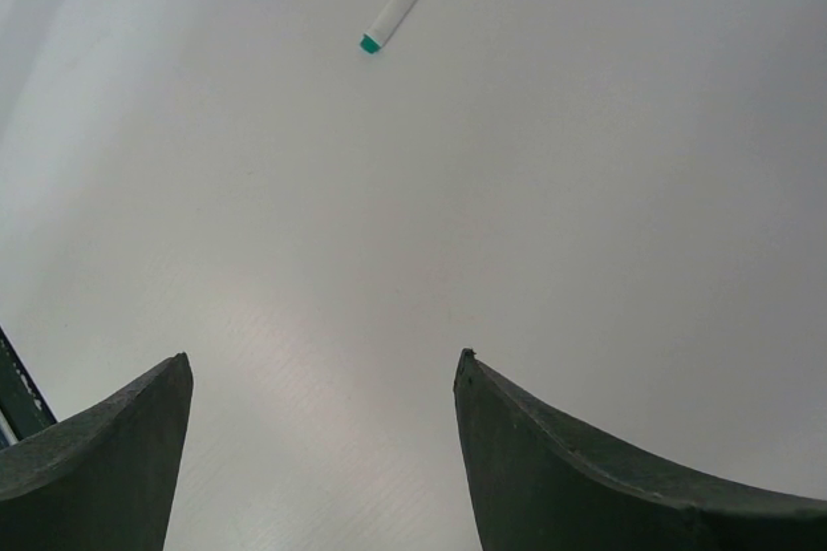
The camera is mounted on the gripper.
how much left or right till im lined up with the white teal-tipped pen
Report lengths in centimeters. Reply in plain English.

From here, 3.1 cm right.

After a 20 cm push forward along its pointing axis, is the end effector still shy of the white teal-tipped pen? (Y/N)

Y

